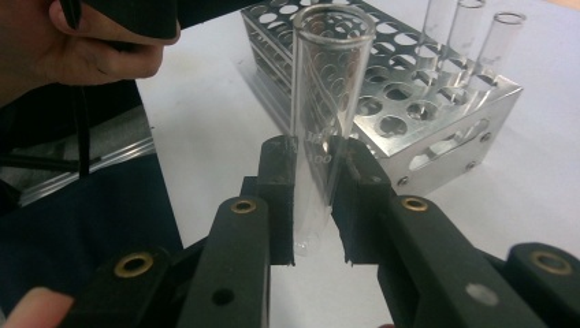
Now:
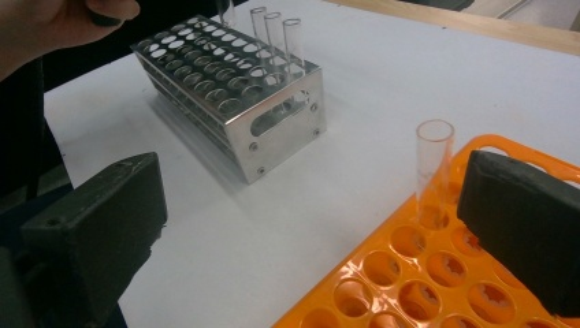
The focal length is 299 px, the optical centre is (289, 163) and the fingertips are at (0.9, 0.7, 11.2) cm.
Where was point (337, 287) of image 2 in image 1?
out of view
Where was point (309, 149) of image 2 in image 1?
[457, 185]
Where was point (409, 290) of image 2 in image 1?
out of view
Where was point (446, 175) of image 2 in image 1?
out of view
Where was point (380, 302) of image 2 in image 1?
out of view
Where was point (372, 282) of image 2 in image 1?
out of view
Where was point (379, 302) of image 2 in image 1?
out of view
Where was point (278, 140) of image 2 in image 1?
[430, 174]
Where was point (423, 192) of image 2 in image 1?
out of view
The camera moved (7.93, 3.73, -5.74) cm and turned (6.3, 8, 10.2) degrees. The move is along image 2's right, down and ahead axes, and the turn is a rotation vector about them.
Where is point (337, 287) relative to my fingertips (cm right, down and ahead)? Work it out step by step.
In image 1: out of view, so can't triangulate
Estimated depth ≈ 15.5 cm
Right of the camera = (x - centre x) · depth / focal length = (337 - 289) · 15.5 / 299 = 2.5 cm
Down from the camera = (y - centre y) · depth / focal length = (287 - 163) · 15.5 / 299 = 6.4 cm
Offset = (right, down, depth) - fingertips = (2.5, 6.4, 15.5) - (0.9, 0.7, 11.2) = (1.6, 5.7, 4.3) cm
Between the fingers? no
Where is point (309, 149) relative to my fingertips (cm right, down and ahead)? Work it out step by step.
In image 1: (457, 185)
Lens distortion: small
Without the rotation = (457, 185) rotated by (-6.3, -8, -10.2) degrees = (411, 191)
Shift in x = 411 - 309 = 102 px
Pixels from centre = 411 - 289 = 122 px
Depth = (focal length · move right - pixels from centre · move ahead) / shift = (299 · 7.93 - 122 · (-5.74)) / 102 = (2371.07 - (-700.28)) / 102 = 3071.35 / 102 = 30.1 cm
Right of the camera = (x - centre x) · depth / focal length = (309 - 289) · 30.1 / 299 = 2.0 cm
Down from the camera = (y - centre y) · depth / focal length = (149 - 163) · 30.1 / 299 = -1.4 cm
Offset = (right, down, depth) - fingertips = (2.0, -1.4, 30.1) - (0.9, 0.7, 11.2) = (1.1, -2.1, 18.9) cm
Between the fingers? no
